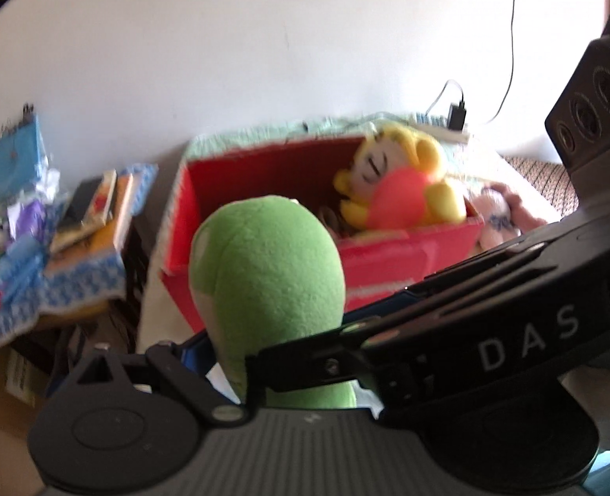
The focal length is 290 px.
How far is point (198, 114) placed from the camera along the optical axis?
0.652 m

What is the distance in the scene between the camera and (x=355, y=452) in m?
0.049

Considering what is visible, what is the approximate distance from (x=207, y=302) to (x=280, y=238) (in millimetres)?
38

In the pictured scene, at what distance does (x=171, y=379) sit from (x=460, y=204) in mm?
253

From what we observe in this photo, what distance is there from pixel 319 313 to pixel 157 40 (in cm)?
72.6

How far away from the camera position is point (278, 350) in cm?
9.3

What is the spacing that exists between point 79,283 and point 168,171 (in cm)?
44.8

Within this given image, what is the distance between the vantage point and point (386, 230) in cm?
29.3

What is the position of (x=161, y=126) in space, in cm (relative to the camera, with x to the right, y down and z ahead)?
(-37.2, -31.4, 64.4)

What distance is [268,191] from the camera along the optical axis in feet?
1.284

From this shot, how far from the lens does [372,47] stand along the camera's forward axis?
61.3 cm

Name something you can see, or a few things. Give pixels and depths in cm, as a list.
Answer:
- plush (266, 270): 10.5 cm
- red box (384, 263): 25.1 cm
- yellow toy (404, 180): 28.6 cm
- white wall (227, 74): 60.0 cm

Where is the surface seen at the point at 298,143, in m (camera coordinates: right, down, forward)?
(-0.009, -0.133, 0.356)

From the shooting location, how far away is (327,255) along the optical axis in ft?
0.408

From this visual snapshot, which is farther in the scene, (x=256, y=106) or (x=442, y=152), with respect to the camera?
(x=256, y=106)

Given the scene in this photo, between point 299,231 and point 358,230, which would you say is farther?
point 358,230

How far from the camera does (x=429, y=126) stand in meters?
0.645

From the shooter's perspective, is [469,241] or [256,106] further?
[256,106]
